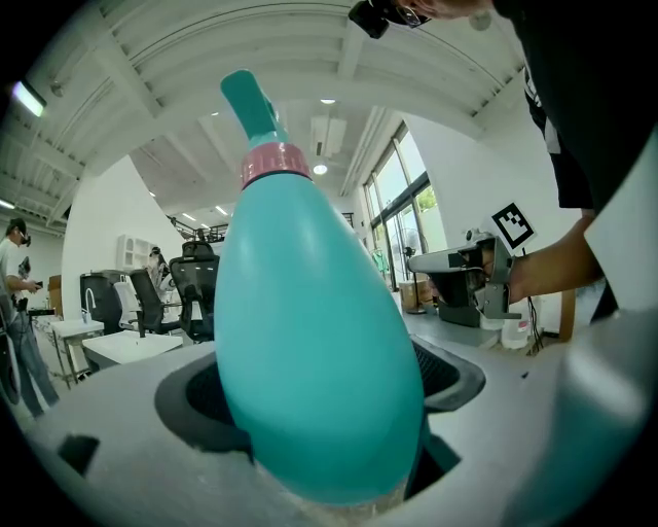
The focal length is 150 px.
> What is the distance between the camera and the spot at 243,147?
422.1 cm.
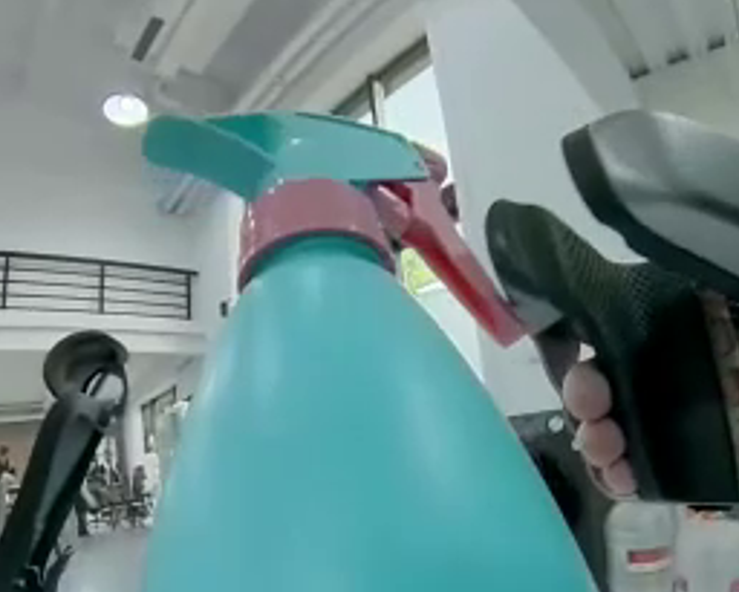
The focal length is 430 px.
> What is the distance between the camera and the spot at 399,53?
465.6 cm.
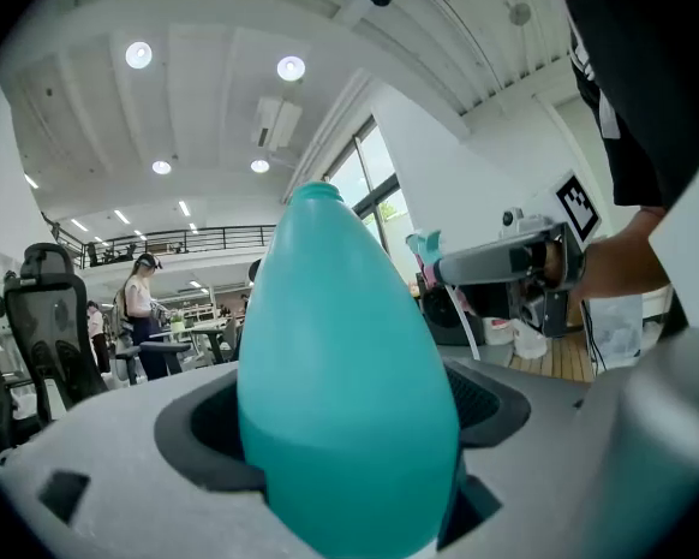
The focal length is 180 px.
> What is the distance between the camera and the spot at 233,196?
510.5 cm.
